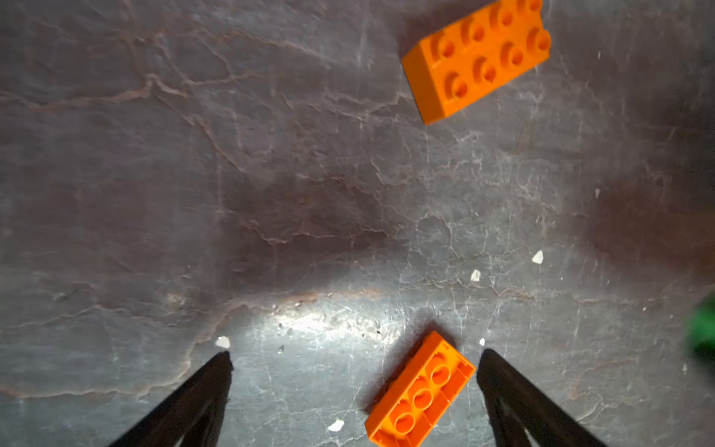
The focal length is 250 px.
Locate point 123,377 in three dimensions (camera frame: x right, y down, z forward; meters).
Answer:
(-0.104, 0.066, 0.113)

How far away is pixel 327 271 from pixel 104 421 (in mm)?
118

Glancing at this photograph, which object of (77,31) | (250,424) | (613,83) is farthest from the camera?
(613,83)

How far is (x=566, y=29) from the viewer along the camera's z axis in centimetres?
14.5

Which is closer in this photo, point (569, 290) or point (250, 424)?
point (250, 424)

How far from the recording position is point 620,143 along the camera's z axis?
16.9 centimetres

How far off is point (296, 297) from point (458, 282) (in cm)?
9.5

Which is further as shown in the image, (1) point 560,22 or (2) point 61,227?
(1) point 560,22

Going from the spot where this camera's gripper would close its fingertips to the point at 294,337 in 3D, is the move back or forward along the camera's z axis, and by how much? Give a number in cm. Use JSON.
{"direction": "forward", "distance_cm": 3.7}

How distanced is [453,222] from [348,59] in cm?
9.7

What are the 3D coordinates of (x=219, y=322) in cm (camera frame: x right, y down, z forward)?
(-6.5, 4.5, 12.1)

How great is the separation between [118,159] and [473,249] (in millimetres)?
178

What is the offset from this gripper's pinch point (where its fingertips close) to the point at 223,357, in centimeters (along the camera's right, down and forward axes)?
(-4.6, -0.5, -0.4)

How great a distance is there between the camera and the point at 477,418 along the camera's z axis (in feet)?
0.57

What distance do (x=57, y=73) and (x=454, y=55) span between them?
6.05 inches

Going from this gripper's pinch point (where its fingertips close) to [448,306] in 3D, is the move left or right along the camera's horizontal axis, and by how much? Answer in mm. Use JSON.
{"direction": "right", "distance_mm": 57}

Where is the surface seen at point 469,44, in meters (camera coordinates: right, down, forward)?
(0.050, -0.072, 0.109)

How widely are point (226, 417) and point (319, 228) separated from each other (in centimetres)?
10.2

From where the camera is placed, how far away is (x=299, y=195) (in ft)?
0.40

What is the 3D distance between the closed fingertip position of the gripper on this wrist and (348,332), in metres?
0.04

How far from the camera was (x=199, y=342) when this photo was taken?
0.392 ft

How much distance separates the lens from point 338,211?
0.416 ft

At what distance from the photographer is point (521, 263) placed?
6.39 inches

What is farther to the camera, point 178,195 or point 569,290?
point 569,290

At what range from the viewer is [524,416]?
0.07 m

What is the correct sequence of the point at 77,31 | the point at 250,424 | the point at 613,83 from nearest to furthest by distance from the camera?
1. the point at 77,31
2. the point at 250,424
3. the point at 613,83

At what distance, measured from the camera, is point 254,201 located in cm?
11.6
